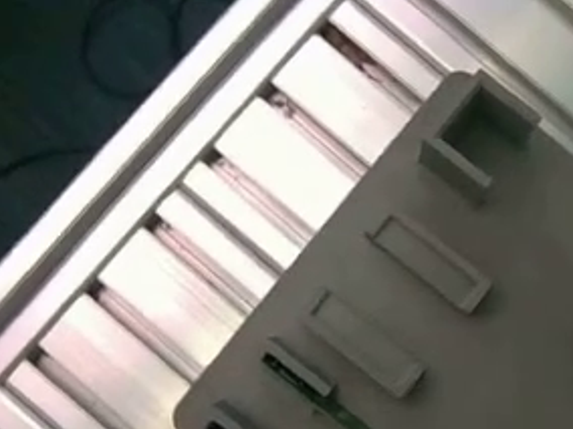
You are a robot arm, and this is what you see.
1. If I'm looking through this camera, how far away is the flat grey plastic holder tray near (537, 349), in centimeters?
roughly 33.8 centimeters
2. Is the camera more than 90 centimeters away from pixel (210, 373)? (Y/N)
N
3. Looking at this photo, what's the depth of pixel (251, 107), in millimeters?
roughly 380 millimeters
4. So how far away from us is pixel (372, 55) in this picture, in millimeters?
roughly 378 millimeters
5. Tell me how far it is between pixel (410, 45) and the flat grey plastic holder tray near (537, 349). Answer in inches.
roughly 6.0 inches
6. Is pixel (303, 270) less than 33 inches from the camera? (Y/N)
Y
